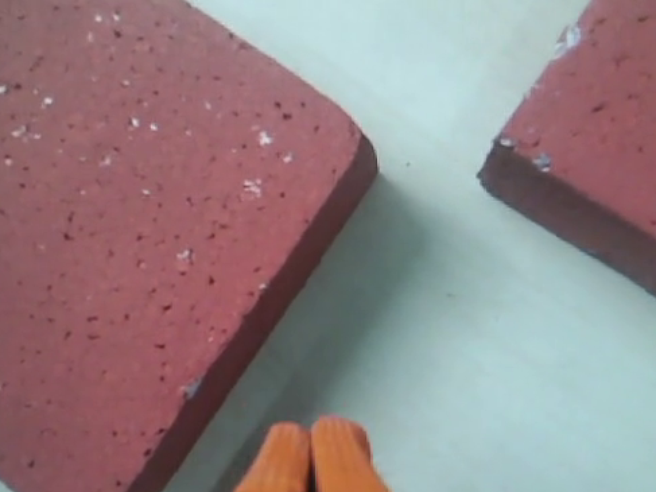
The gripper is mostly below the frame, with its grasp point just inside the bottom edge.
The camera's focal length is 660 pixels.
In the photo, the brick at <120, 189> is found to the left of the gripper.
Along the gripper's pointing direction, the brick at <120, 189> lies ahead of the fingertips by 61mm.
In the gripper frame, the vertical correction needed to align with the brick at <120, 189> is 39mm up.
